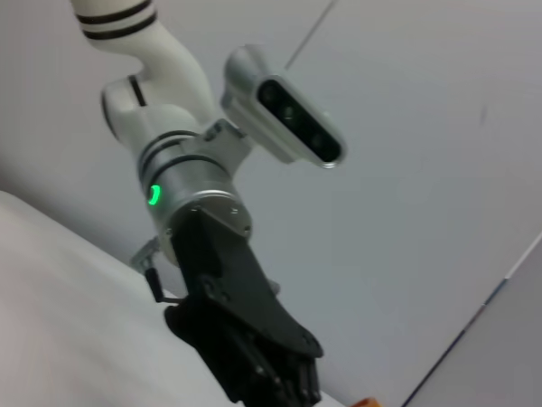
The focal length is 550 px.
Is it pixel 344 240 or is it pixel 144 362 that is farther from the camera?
pixel 344 240

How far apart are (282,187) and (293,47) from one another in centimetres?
17.6

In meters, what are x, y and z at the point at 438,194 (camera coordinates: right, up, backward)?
(0.220, 0.011, -0.716)

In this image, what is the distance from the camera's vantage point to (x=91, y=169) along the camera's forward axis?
2.250 ft

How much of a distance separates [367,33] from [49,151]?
0.42 m

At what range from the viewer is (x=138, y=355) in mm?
541

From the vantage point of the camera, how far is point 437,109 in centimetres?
69.3

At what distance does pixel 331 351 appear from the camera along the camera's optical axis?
2.514ft

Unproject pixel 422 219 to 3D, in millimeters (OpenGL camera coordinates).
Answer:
(201, -21, -723)

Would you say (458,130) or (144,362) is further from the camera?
(458,130)

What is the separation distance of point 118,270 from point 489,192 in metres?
0.48

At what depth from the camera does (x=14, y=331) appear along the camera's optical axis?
1.496ft

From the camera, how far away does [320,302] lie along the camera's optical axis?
75.1cm

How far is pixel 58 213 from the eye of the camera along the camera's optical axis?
69.7 centimetres

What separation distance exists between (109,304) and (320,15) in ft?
1.37

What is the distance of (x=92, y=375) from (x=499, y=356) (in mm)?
504

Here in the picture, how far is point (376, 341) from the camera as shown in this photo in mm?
762

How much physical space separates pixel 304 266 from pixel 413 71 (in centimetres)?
28.7

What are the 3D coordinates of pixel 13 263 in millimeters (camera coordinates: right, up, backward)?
(-250, -58, -540)

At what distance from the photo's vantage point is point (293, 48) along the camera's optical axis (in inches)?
26.70
